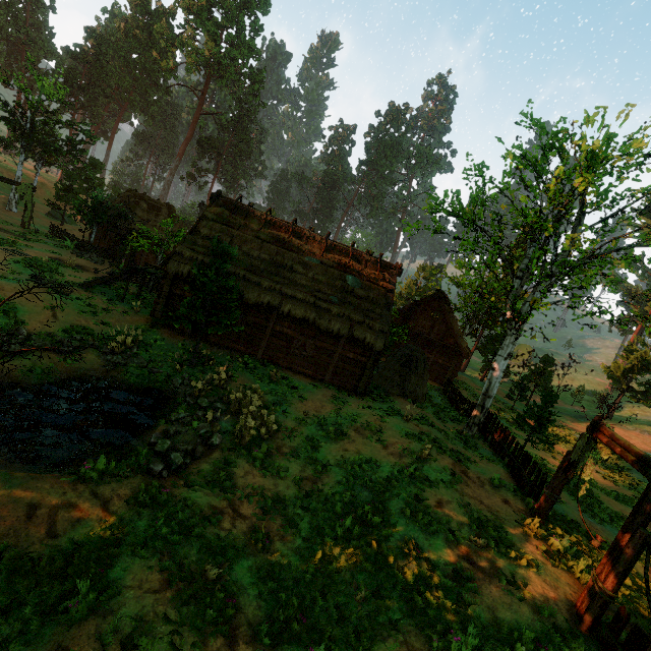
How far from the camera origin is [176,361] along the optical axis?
51.1 ft

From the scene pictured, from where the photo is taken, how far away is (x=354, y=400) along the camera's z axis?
17188 millimetres

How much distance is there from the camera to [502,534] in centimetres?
915

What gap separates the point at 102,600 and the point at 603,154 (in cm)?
2358

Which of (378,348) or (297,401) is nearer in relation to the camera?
(297,401)

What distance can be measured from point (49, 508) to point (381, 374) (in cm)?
1583

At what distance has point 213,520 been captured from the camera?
8102mm

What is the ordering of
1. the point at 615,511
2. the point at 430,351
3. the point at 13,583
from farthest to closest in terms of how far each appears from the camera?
the point at 430,351
the point at 615,511
the point at 13,583

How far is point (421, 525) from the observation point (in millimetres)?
8656

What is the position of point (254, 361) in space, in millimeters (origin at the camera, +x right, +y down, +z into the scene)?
(-3875, 1980, 17844)

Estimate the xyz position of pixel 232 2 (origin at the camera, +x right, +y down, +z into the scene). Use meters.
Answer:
(-15.89, -55.13, 55.56)

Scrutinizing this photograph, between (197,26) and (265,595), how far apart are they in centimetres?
7586

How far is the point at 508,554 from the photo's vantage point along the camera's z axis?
27.1ft

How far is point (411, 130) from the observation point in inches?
3098

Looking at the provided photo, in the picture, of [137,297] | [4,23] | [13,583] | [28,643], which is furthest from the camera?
[4,23]

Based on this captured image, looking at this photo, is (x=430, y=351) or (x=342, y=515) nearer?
(x=342, y=515)

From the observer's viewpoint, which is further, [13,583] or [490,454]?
[490,454]

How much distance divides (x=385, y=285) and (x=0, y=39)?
71661mm

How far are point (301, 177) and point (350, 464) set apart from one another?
2853 inches

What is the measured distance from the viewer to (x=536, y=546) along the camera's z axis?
8.84m

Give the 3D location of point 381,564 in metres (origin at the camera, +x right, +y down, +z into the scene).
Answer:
(1.35, 5.71, 7.80)

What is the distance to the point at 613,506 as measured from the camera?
14484 mm

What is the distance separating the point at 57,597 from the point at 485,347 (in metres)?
44.1
